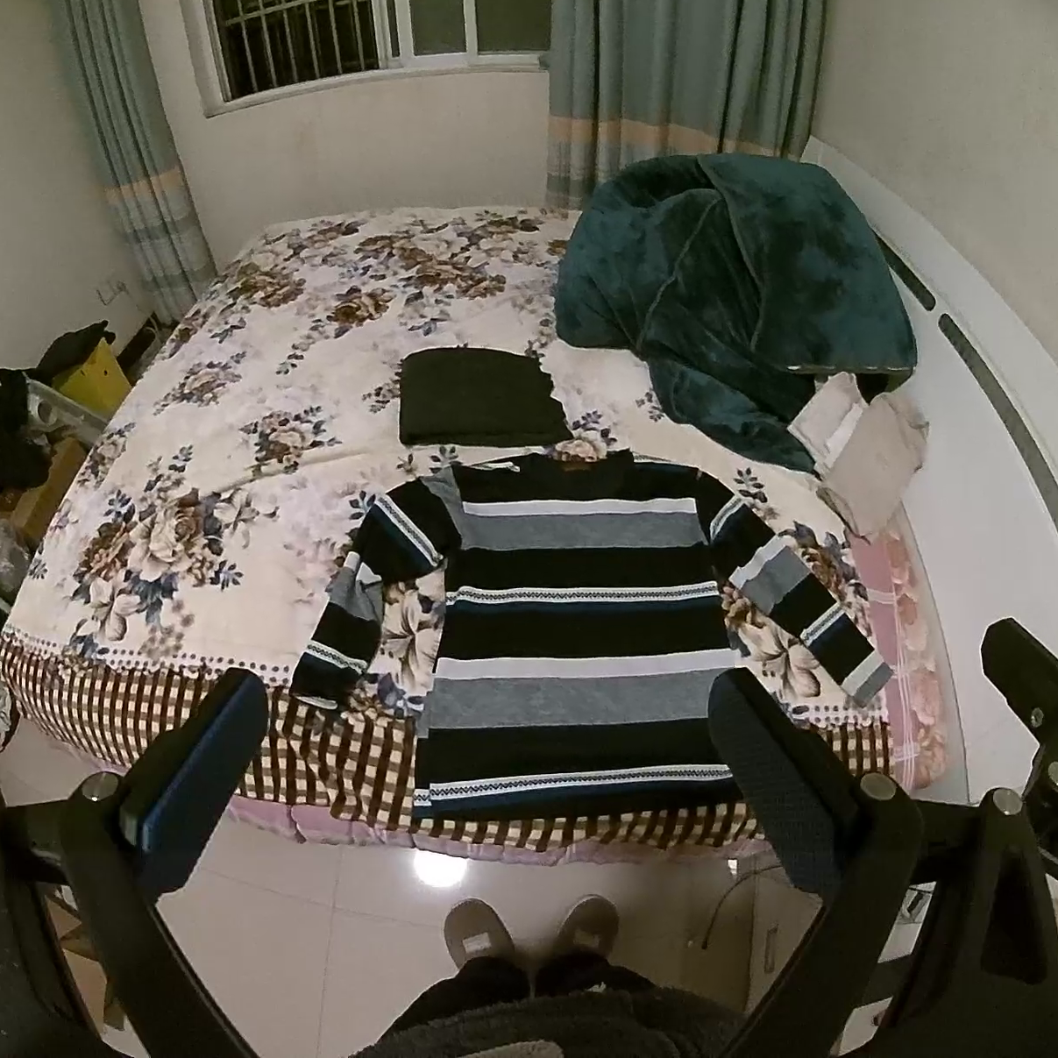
**Give the pixel coordinates of the striped sweater.**
570,621

**depth of the teal blanket @ 736,296**
~101.1 centimeters

